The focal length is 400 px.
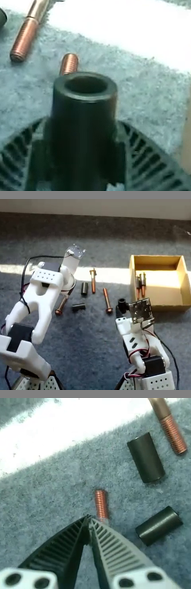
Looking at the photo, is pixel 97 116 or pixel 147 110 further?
pixel 147 110

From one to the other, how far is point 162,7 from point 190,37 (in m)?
0.031

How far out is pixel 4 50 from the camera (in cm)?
24.3

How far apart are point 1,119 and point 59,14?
3.26 inches

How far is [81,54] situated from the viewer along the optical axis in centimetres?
24.5

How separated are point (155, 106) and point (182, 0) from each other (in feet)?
0.297

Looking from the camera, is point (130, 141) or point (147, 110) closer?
point (130, 141)

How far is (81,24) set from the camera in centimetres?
25.8

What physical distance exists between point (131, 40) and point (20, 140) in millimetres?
154

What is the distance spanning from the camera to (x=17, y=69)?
0.774 feet

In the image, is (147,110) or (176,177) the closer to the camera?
(176,177)

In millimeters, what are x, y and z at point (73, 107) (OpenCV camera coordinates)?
(-6, 3, 112)

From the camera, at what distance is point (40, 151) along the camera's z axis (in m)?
0.115

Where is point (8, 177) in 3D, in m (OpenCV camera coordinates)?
(-0.021, 0.020, 0.101)

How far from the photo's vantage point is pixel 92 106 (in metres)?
0.112

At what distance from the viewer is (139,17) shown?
0.265 m

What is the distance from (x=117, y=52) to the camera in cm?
24.8

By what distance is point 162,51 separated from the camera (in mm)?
251

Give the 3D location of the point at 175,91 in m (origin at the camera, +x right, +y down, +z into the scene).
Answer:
(0.047, -0.003, 0.236)

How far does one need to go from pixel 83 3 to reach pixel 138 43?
4.9 centimetres

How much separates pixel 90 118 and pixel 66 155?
0.014 metres
